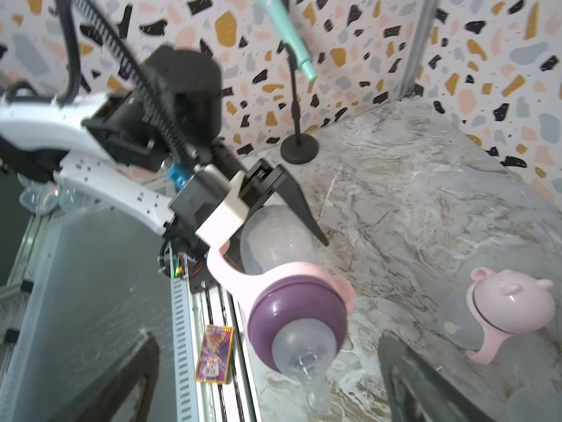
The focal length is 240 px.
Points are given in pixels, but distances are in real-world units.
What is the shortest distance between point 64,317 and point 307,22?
895mm

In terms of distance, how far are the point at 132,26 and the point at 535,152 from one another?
0.923 meters

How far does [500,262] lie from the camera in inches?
19.24

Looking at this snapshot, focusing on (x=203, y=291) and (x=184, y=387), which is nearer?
(x=184, y=387)

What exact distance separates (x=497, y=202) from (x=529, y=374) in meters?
0.320

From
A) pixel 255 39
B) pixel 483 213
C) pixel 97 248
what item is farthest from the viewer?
pixel 97 248

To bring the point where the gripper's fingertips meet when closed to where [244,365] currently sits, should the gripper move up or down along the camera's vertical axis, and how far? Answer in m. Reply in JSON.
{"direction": "down", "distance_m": 0.222}

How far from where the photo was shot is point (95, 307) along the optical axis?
537 mm

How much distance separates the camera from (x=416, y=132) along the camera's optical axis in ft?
2.312

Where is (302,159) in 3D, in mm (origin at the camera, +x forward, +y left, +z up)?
(688, -61, 140)

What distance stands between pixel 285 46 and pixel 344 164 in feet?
1.041

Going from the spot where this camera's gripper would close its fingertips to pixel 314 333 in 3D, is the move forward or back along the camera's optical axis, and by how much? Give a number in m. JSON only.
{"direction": "forward", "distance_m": 0.040}

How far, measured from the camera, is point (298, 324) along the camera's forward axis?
0.136 m

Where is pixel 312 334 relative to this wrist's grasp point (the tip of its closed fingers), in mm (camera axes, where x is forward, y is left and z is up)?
(40, -22, -15)

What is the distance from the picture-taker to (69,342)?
50.3cm

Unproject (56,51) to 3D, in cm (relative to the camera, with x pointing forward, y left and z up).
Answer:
(46.6, 47.1, 31.0)

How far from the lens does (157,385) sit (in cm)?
44.1

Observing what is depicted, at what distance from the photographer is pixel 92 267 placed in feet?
1.959

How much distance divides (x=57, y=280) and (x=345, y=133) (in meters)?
0.893

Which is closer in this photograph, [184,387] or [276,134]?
[184,387]

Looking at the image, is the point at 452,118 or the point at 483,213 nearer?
the point at 483,213

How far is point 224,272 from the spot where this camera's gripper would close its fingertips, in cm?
8.3

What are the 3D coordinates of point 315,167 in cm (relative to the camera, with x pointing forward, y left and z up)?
(68.4, -9.8, 11.7)

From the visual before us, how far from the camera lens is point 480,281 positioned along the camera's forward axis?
348mm

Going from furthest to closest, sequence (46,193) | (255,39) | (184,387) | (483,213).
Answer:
1. (46,193)
2. (255,39)
3. (483,213)
4. (184,387)

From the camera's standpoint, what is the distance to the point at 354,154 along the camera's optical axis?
27.16 inches

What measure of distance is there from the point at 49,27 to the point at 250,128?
486 millimetres
